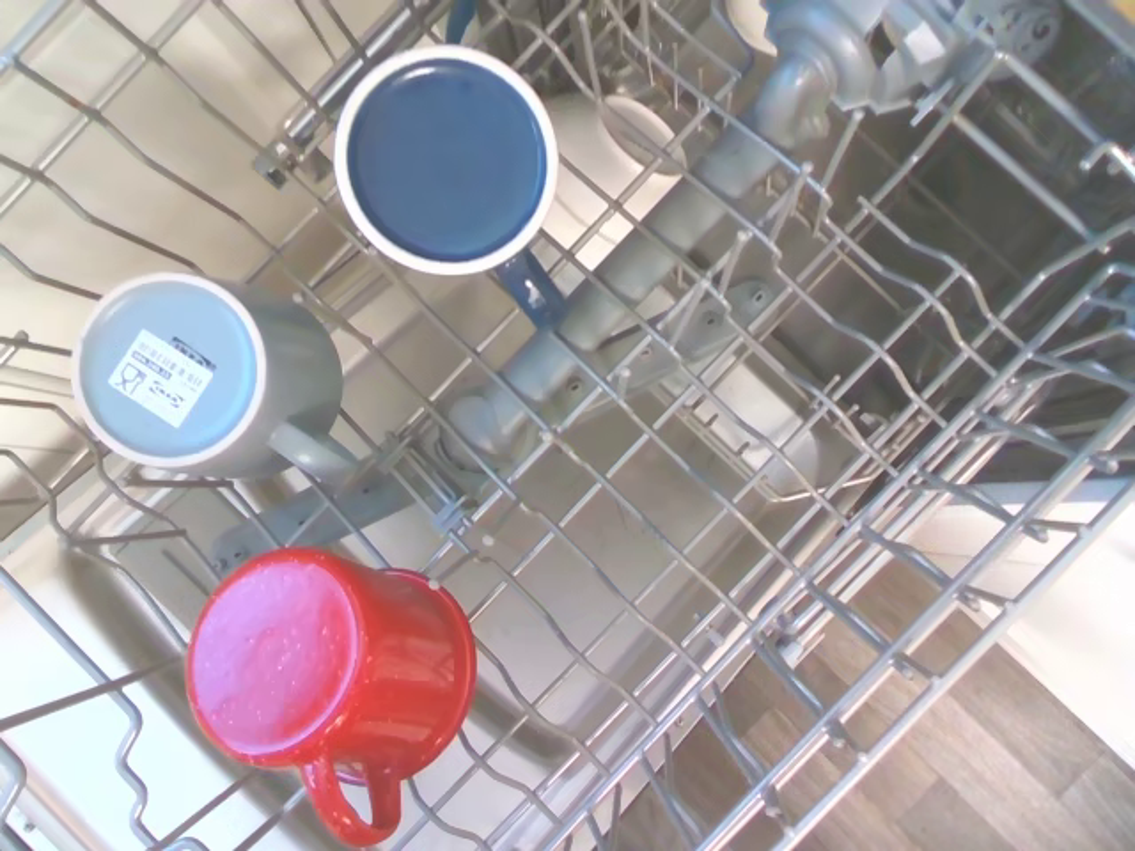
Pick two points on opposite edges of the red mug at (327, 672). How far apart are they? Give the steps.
Physical size ≈ 11.2 cm
Edge pixels: (212, 597), (445, 749)
Size in the image = √((445 - 212)² + (749 - 597)²) = 278 px
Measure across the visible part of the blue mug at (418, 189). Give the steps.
Physical size ≈ 8.0 cm
Edge pixels: (340, 193), (553, 183)
Size in the image = √((553 - 340)² + (193 - 183)²) = 213 px
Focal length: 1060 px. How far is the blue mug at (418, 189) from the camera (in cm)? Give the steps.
Distance = focal length · physical size / size in the image = 1060 · 8.0 / 213 = 39.8 cm
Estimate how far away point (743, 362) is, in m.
0.865
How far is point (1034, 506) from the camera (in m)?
0.358
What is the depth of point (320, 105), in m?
0.518
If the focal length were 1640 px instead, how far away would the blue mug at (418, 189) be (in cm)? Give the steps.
Distance = focal length · physical size / size in the image = 1640 · 8.0 / 213 = 61.6 cm
